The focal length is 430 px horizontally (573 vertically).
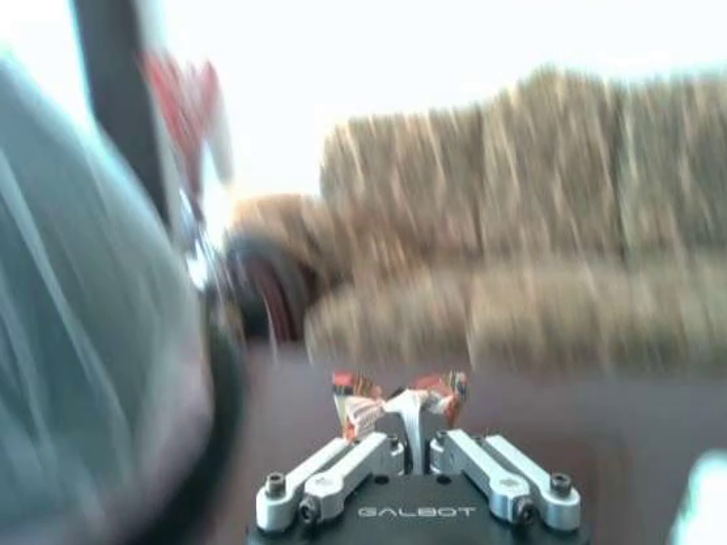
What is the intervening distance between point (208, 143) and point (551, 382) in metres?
2.354

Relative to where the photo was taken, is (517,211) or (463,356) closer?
(463,356)

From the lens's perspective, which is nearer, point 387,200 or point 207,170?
point 387,200

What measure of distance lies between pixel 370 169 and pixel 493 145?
1.819 ft

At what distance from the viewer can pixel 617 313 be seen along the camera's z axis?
1.192m

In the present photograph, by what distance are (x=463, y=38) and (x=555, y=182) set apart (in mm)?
736

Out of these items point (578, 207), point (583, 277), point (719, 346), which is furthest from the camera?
point (578, 207)

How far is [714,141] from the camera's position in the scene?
5.047 ft

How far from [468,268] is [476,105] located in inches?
22.05

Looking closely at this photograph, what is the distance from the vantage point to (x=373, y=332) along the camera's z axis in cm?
139.3

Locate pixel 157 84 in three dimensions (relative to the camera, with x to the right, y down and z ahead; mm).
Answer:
(-1108, -762, 2358)

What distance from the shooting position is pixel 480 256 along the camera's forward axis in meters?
1.849

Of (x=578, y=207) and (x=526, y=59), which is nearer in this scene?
(x=578, y=207)

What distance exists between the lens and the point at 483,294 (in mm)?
1488

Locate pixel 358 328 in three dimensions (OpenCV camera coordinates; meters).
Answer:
(-0.012, 0.140, 1.414)

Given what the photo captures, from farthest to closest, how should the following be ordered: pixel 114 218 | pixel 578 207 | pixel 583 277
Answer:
pixel 578 207, pixel 583 277, pixel 114 218

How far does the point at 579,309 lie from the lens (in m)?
1.235

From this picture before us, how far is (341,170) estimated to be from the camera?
6.660 feet

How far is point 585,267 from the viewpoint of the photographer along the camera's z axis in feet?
5.351

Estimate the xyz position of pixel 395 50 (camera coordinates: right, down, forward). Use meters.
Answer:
(0.169, -0.854, 2.193)

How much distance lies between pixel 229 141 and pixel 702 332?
2371mm

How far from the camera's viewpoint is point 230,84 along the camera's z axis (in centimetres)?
251.4

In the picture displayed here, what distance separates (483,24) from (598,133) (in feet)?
2.289
